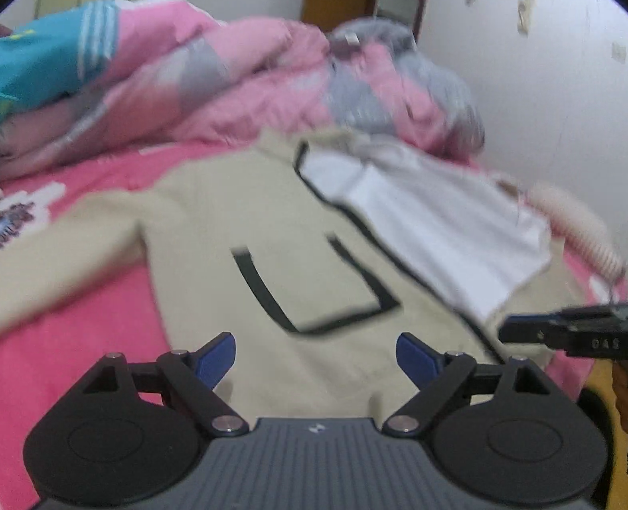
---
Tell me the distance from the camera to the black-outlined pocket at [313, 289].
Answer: 243 millimetres
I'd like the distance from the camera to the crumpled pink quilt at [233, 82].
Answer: 559 millimetres
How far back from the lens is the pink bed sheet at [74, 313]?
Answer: 177 millimetres
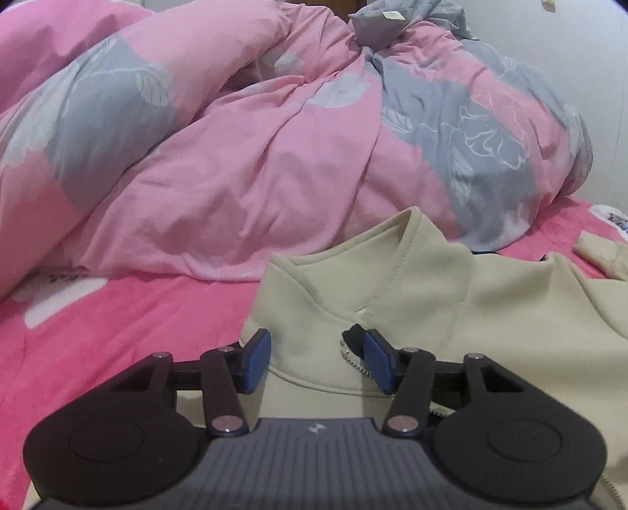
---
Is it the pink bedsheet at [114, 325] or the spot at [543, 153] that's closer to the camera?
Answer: the pink bedsheet at [114, 325]
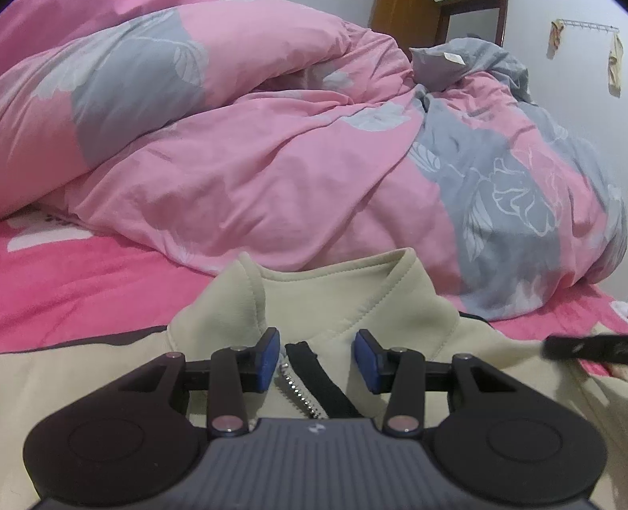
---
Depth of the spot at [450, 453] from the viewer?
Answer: 47 millimetres
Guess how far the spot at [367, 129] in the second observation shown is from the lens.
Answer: 263 millimetres
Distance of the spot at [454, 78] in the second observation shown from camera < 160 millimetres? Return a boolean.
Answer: false
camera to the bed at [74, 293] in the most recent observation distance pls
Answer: 146 millimetres
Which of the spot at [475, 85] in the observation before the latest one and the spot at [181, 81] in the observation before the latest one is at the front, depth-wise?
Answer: the spot at [181, 81] in the observation before the latest one
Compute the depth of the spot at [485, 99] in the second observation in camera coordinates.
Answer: 280 millimetres
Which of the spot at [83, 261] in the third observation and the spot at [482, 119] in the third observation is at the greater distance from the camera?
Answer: the spot at [482, 119] in the third observation
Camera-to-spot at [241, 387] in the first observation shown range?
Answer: 158 millimetres
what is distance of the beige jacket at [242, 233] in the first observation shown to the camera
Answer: 294 millimetres
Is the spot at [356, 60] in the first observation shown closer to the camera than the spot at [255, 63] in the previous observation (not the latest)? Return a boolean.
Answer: false
